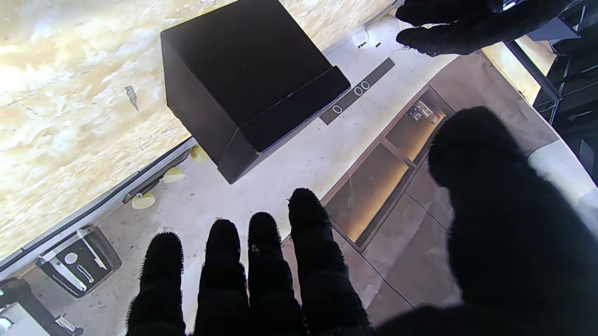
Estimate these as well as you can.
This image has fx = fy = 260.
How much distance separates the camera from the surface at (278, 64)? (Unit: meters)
I'd say 0.269m.
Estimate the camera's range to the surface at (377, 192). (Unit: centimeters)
68.1cm from the camera.
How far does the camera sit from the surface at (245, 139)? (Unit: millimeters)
239mm from the camera.
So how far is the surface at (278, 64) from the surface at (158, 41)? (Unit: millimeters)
Best guess: 118mm.
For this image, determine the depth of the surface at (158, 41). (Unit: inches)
Looks like 9.7in.
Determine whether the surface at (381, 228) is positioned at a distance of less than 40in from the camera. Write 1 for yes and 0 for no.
1
